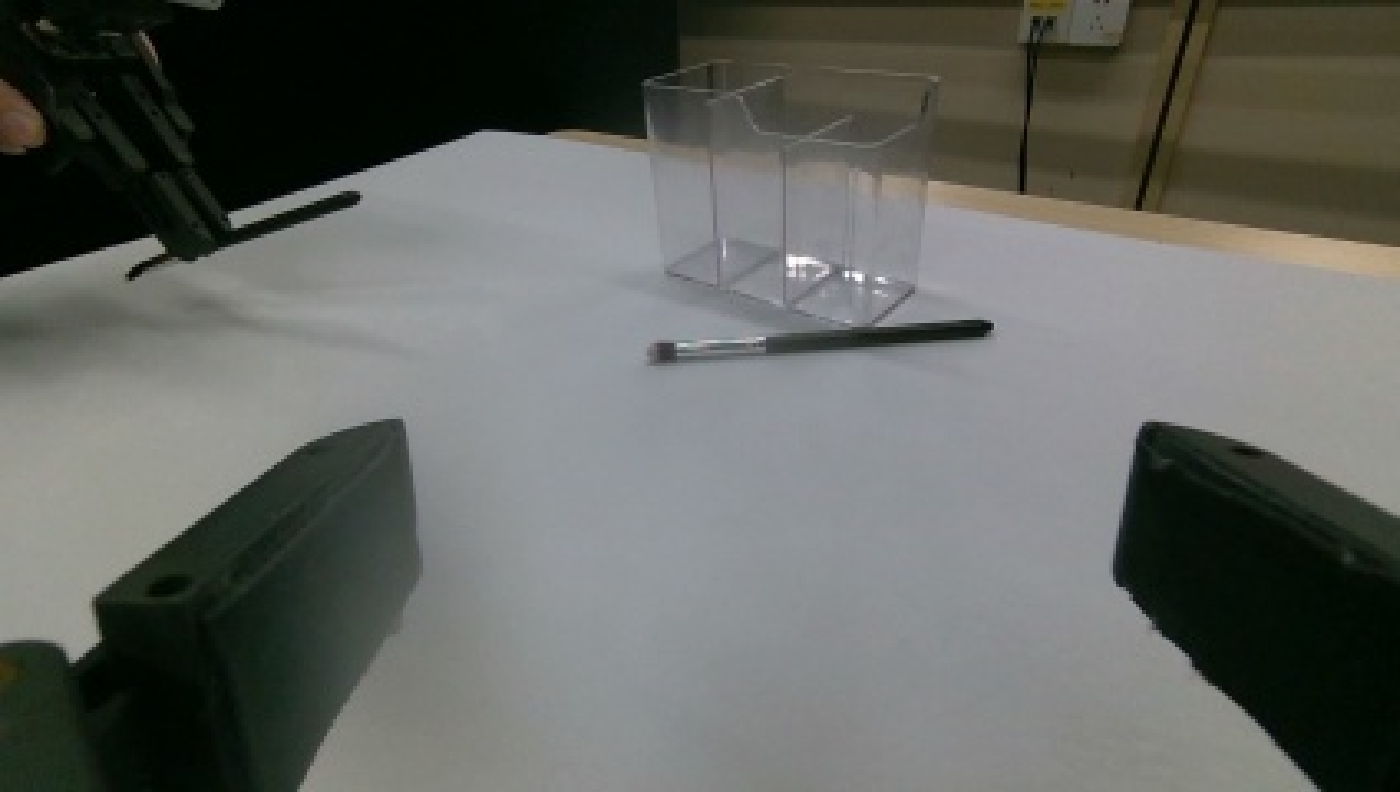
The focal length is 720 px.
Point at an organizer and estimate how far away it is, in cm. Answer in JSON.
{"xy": [790, 146], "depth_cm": 30.4}
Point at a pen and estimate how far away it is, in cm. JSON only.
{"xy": [969, 328], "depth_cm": 31.9}
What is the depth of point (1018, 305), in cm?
34.2
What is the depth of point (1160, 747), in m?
0.165
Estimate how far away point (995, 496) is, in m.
0.237
